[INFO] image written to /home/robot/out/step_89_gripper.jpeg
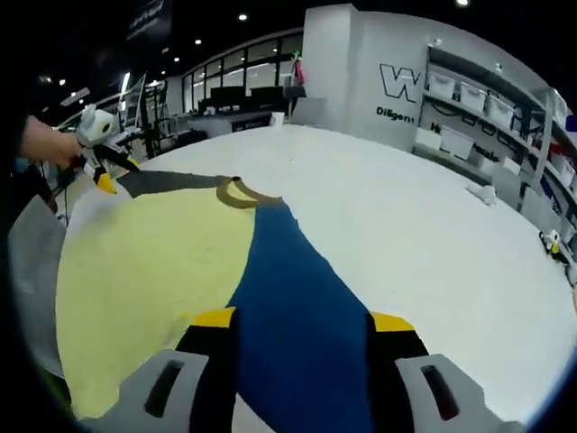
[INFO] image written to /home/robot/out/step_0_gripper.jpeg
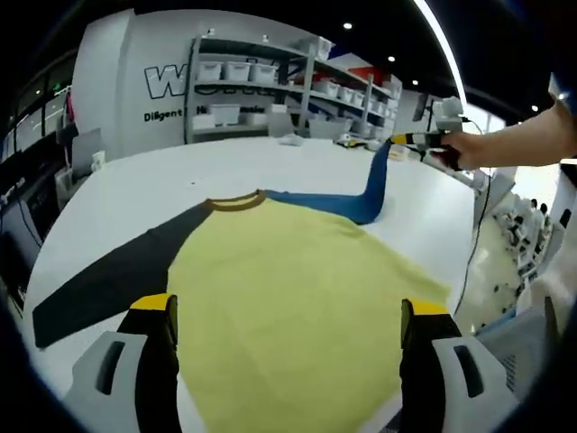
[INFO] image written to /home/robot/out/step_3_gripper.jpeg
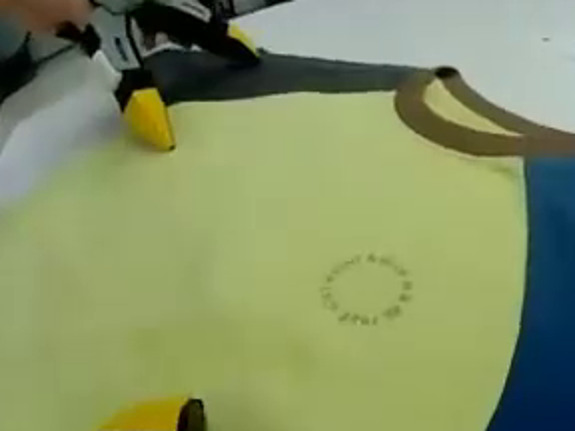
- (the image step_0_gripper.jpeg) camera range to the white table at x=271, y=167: 2.1 feet
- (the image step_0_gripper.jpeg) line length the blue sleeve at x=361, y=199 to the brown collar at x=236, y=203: 0.9 feet
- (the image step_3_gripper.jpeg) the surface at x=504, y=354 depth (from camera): 0.4 feet
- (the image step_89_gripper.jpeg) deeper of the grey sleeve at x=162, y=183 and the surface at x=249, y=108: The surface at x=249, y=108
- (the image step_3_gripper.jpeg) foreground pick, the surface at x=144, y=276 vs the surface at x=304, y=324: The surface at x=304, y=324
